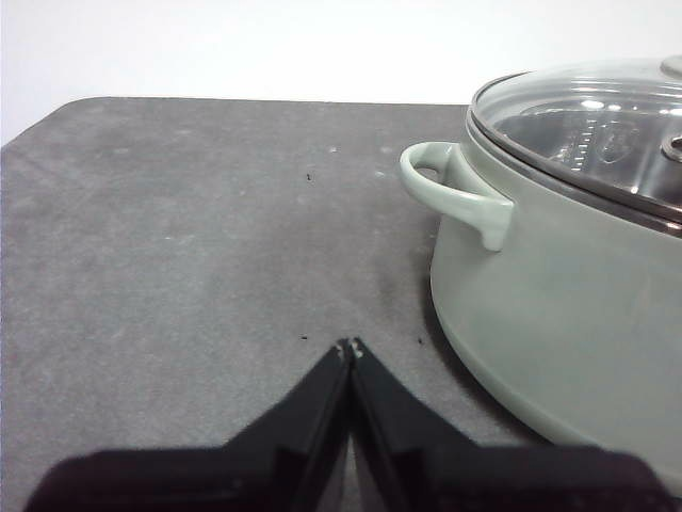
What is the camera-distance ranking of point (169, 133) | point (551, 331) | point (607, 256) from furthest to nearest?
1. point (169, 133)
2. point (551, 331)
3. point (607, 256)

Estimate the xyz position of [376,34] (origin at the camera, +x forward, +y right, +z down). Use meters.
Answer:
(0.705, 0.040, -0.322)

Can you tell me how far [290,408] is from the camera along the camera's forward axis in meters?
0.092

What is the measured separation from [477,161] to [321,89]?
563 millimetres

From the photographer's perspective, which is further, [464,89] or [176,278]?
[464,89]

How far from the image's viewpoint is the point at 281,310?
32.9 cm

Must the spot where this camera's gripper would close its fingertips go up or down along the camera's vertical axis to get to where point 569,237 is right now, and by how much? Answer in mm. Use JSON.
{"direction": "up", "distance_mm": 34}

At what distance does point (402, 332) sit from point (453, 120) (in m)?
0.463

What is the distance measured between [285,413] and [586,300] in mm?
146

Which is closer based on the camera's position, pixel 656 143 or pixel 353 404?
pixel 353 404

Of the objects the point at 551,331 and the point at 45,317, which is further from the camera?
the point at 45,317

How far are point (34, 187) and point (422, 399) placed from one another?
0.423m

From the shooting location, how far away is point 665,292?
0.170 meters

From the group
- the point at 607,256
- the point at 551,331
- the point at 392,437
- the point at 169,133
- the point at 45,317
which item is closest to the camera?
the point at 392,437

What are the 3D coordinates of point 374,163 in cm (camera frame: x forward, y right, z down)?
(55.0, 2.9, -10.6)

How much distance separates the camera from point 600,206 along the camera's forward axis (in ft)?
0.573

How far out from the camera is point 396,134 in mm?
632

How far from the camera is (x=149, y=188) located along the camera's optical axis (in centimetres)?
47.4

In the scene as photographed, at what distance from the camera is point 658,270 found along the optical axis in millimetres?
169

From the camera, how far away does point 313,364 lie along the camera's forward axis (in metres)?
0.289

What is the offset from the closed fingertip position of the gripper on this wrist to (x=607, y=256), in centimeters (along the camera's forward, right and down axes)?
(4.6, 9.5, -2.7)

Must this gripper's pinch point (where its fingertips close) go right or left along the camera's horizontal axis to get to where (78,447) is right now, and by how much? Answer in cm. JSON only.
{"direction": "left", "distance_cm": 13.2}

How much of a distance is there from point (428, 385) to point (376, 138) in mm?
407

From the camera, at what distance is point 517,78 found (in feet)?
1.013

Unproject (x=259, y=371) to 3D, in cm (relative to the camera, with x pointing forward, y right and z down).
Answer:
(28.3, -5.2, 6.7)

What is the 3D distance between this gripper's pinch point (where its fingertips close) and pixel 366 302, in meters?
0.208

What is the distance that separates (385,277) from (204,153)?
0.999ft
